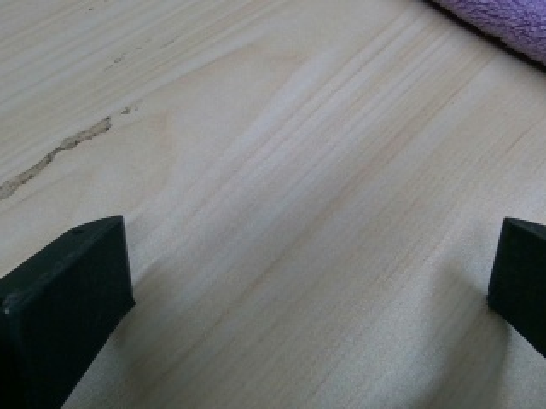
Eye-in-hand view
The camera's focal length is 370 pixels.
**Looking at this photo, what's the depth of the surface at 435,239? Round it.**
The camera is 0.10 m from the surface at 435,239.

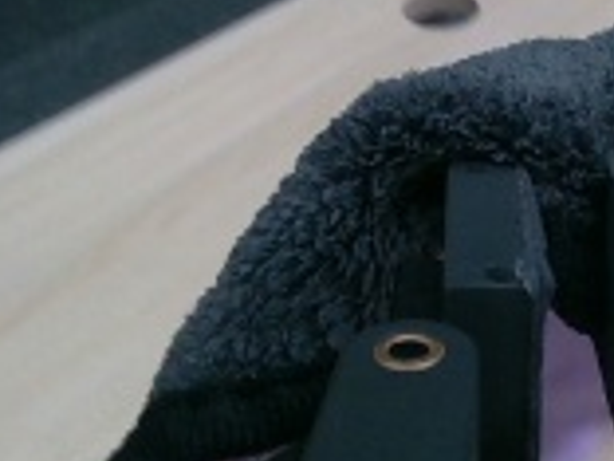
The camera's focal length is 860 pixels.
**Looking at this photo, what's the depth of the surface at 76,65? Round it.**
The camera is 1.84 m from the surface at 76,65.

